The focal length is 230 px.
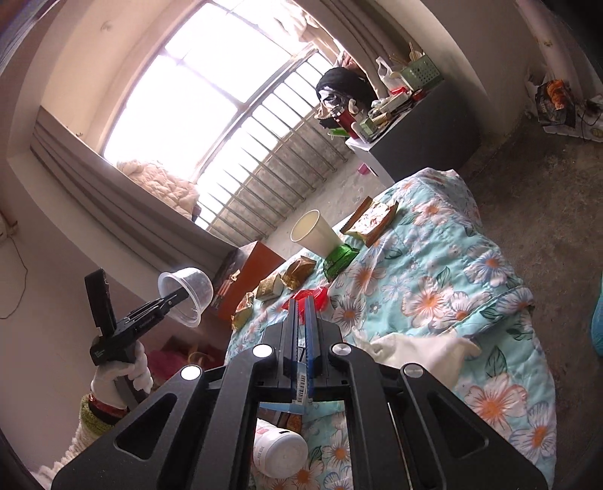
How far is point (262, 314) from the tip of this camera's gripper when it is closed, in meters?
0.409

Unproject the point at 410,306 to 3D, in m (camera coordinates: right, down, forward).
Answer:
(0.133, 0.068, 0.250)

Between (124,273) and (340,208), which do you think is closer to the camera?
(124,273)

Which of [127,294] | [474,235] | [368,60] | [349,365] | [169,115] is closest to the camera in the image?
[349,365]

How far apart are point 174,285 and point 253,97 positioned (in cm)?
224.8

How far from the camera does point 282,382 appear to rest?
6.7cm

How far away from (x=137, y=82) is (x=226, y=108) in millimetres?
1246

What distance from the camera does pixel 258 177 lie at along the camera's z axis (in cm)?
227.2

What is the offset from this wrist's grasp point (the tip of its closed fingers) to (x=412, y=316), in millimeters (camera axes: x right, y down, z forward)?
(130, 42, 108)

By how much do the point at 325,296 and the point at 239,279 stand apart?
0.819 meters

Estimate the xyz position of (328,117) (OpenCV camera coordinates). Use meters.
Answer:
(0.212, -0.951, 1.472)

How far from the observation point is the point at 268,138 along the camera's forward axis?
205.9 cm

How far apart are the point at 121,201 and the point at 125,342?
1.419 metres

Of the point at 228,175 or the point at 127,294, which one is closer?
the point at 127,294

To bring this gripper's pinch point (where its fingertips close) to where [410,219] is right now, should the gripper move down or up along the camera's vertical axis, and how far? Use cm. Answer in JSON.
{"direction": "up", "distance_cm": 8.2}

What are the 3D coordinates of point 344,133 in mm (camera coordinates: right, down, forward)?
(300, -768, 1384)

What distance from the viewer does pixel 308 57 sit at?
5.294 feet

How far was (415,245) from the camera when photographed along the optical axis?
299mm

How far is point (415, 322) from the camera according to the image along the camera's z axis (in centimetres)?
22.9

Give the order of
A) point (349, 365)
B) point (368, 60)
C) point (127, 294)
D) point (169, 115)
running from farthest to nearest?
point (169, 115), point (127, 294), point (368, 60), point (349, 365)

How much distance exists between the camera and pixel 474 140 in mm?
846

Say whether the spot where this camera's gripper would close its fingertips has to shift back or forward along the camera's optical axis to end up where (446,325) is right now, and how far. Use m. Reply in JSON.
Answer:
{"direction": "forward", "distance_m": 0.064}

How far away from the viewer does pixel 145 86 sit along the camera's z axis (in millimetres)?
1685

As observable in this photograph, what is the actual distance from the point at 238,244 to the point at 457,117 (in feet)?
8.120

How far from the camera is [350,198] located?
1.666 meters

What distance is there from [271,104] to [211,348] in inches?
83.04

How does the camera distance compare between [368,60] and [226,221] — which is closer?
[368,60]
